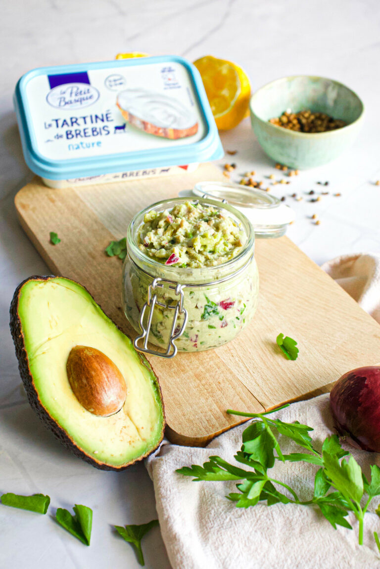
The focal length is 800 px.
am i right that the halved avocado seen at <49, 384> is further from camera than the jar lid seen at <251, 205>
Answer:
nope
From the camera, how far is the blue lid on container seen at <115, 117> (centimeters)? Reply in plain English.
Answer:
The blue lid on container seen at <115, 117> appears at a camera distance of 57.0 cm.
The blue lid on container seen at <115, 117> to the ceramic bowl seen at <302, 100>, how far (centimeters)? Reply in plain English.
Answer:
The real-world distance between the blue lid on container seen at <115, 117> and the ceramic bowl seen at <302, 100> is approximately 16.4 cm.
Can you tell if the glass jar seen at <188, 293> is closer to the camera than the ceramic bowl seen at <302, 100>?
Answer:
yep
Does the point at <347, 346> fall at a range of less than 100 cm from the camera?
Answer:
yep
